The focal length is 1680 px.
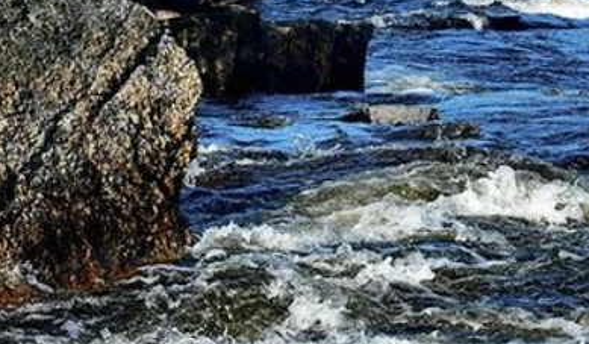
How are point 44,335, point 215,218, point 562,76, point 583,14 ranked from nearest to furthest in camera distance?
point 44,335 → point 215,218 → point 562,76 → point 583,14

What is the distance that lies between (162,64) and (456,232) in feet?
10.0

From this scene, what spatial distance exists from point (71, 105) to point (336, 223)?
9.75ft

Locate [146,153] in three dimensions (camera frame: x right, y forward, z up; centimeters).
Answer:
(-120, 1359, 15)

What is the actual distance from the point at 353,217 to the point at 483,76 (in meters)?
10.2

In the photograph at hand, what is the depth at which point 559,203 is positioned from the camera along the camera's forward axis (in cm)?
1585

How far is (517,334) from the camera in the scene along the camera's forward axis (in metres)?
12.3

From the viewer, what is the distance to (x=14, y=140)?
42.5 ft

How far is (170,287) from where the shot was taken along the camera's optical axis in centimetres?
1311

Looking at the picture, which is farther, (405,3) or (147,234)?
(405,3)

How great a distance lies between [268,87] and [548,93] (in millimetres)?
3886

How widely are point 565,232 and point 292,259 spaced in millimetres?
2688

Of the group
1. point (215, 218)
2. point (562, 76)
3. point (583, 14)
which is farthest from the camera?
point (583, 14)

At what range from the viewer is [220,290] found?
1305 centimetres

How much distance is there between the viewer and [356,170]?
17198 millimetres

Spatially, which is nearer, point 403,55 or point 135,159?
point 135,159

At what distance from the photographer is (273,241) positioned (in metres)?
14.4

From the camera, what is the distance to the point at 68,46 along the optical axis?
1358 centimetres

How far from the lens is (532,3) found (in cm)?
3327

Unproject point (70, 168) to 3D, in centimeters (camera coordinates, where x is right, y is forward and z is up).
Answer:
(-176, 1314, 2)

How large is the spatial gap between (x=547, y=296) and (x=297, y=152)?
18.3 feet

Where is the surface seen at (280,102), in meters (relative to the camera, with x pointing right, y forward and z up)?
(-0.18, 22.07, 0.91)
